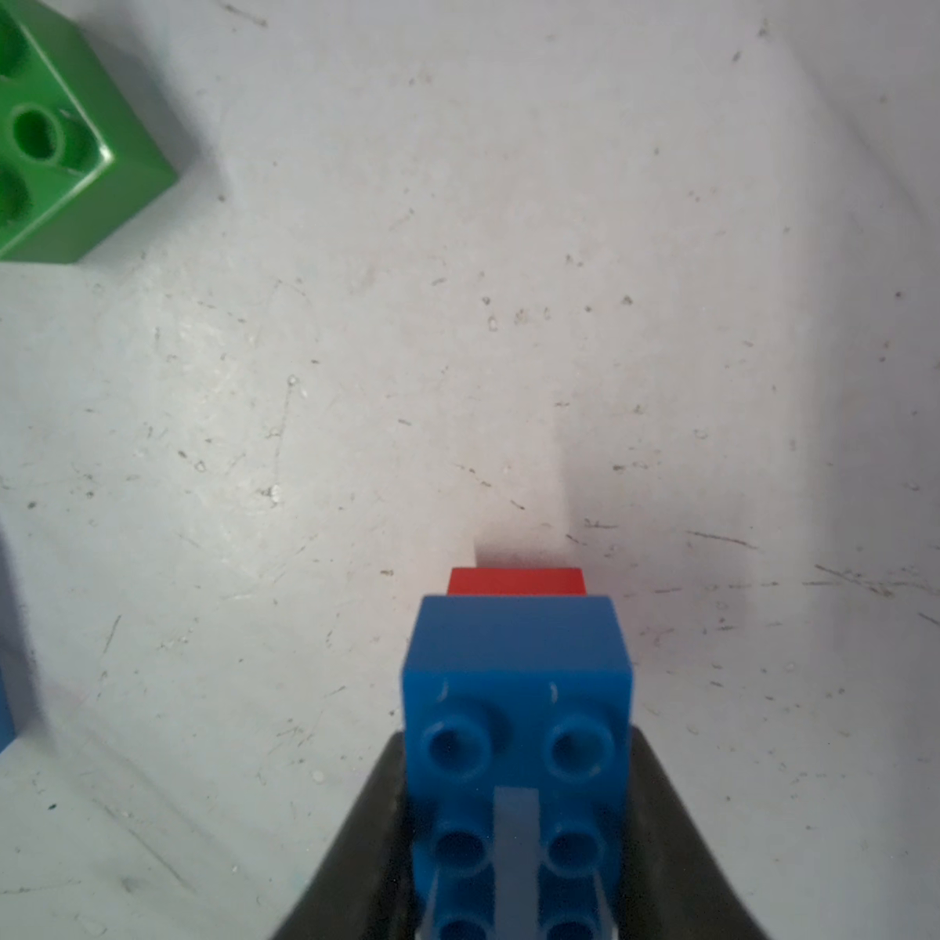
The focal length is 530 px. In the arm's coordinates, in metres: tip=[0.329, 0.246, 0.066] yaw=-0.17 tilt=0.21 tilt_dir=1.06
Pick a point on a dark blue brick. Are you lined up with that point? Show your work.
Dark blue brick: pixel (515, 692)
Going straight down, the gripper lands at: (514, 761)
Gap right in the image ≈ -0.001 m
Gap up in the image ≈ 0.025 m
Image right, in the arm's axes = (cos(yaw), sin(yaw)) = (cos(-0.17), sin(-0.17)) = (0.986, -0.169)
Image up, in the arm's axes = (-sin(yaw), cos(yaw)) = (0.169, 0.986)
Move = gap right * image right + gap up * image up = -0.001 * (0.986, -0.169) + 0.025 * (0.169, 0.986) = (0.003, 0.025) m
Goal = tip + move = (0.329, 0.246) + (0.003, 0.025) = (0.332, 0.271) m
Distance to move = sqrt(0.003^2 + 0.025^2) = 0.025 m
Lined up (within 0.02 m)? 0.025 >= 0.02, so no
